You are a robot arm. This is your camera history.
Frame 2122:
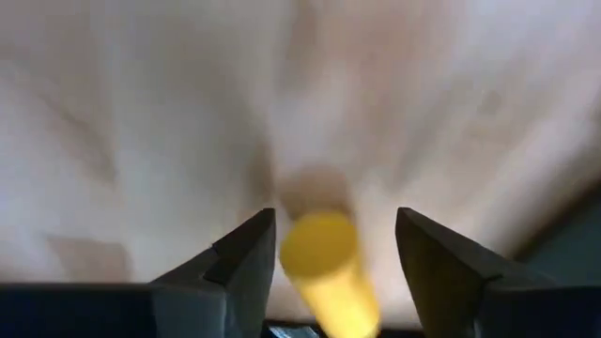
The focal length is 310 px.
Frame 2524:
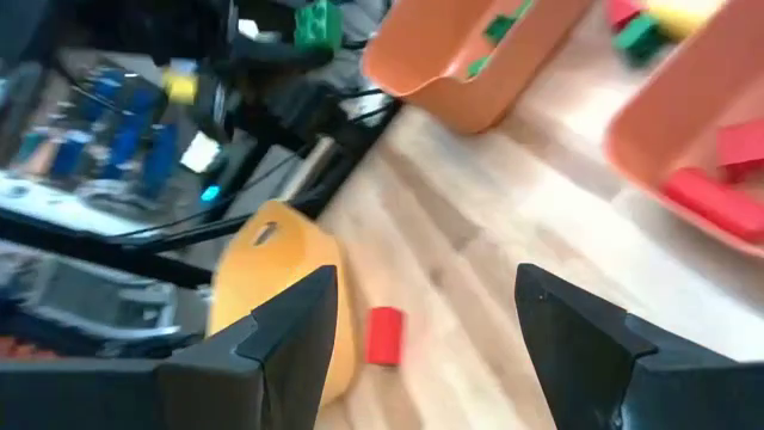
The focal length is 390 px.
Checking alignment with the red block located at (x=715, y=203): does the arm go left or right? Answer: Right.
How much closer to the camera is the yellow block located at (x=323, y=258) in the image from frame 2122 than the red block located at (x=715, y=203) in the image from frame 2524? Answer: 14.5 cm.
